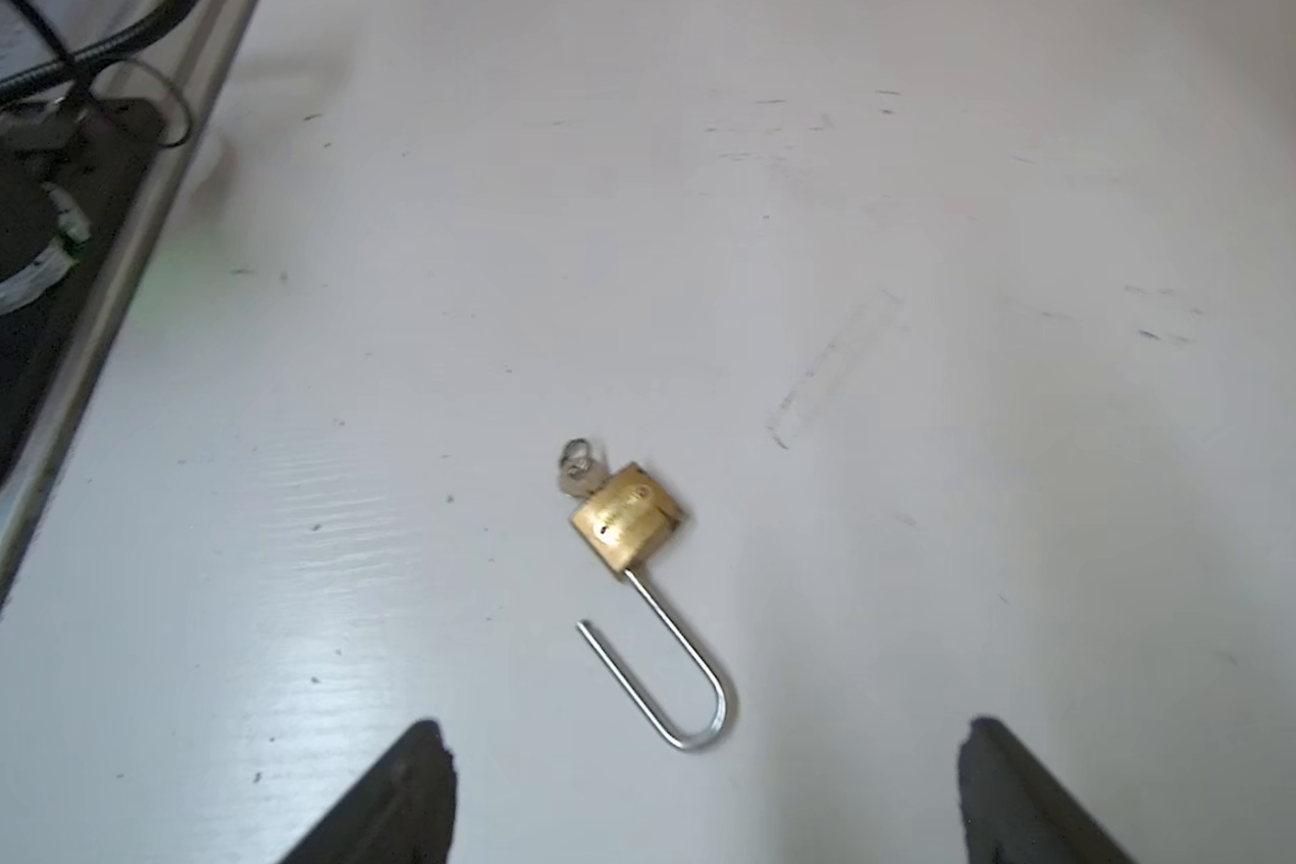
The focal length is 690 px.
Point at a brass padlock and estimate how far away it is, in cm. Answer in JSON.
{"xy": [625, 519], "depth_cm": 23.0}
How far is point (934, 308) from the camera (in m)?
0.30
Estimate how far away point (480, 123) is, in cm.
35.7
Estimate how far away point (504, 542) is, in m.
0.23
